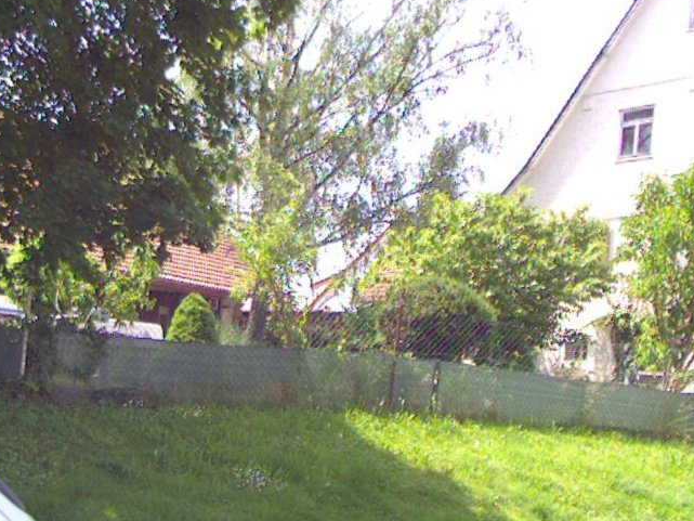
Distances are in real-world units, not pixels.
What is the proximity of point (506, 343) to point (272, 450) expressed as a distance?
36.4 ft

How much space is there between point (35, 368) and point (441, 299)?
8034 millimetres

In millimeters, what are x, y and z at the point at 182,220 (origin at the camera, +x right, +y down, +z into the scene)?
(-1749, -431, 11437)

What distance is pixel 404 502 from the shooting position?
438 inches

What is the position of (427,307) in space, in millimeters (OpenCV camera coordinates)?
(1188, 715, 17471)

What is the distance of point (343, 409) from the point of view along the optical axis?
42.6 ft

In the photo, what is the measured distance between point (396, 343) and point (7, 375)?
6.38 m

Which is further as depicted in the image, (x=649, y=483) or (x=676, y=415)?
(x=676, y=415)

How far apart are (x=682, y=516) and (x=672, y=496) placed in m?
0.59

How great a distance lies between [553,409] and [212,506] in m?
7.53

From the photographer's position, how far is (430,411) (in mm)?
13963

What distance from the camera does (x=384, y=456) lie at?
12.0m

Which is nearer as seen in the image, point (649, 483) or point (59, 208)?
point (59, 208)

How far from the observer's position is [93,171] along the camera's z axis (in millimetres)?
10709

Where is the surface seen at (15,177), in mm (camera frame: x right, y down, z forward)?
(-4012, -1032, 12750)

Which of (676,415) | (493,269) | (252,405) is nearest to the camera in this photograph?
(252,405)

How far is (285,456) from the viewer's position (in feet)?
36.1

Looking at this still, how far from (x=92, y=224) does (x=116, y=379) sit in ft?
5.80

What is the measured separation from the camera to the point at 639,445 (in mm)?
15049

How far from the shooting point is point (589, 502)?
42.2 ft

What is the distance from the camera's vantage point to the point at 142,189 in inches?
468

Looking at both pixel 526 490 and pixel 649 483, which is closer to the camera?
pixel 526 490

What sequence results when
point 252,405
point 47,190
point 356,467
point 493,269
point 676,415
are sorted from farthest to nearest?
point 493,269
point 676,415
point 252,405
point 356,467
point 47,190
